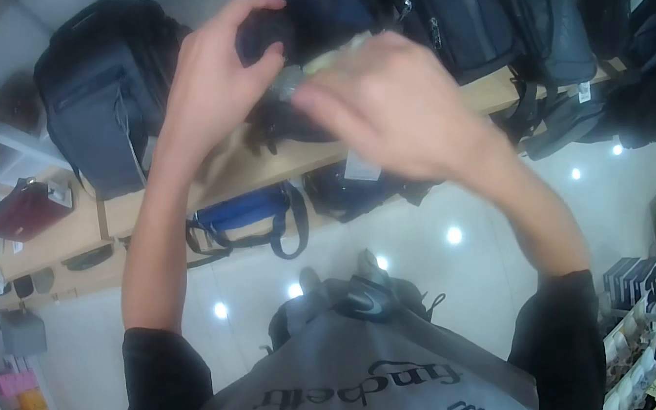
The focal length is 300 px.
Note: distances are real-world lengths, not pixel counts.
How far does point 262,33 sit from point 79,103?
0.766 feet

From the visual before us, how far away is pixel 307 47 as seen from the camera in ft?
0.96

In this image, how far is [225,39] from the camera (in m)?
0.20

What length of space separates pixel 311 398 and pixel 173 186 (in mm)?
234

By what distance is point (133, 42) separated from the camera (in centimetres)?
23.7

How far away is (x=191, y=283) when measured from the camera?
4.968 feet

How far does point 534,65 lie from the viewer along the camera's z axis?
0.36 meters

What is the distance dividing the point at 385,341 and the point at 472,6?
45.3 centimetres

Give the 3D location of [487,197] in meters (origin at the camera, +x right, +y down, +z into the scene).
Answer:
(0.126, -0.004, 0.213)

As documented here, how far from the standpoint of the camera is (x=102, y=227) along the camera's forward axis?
0.40 meters

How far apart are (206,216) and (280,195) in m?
0.20

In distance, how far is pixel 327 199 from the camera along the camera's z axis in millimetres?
827

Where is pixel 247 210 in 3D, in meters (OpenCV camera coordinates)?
(-0.205, 0.014, 0.754)

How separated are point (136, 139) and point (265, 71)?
0.17m

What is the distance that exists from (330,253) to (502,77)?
120.1 centimetres

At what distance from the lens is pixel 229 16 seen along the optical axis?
0.20 metres

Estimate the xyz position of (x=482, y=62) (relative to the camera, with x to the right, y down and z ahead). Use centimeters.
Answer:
(21.2, -18.9, 33.4)

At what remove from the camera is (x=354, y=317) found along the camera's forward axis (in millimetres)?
447
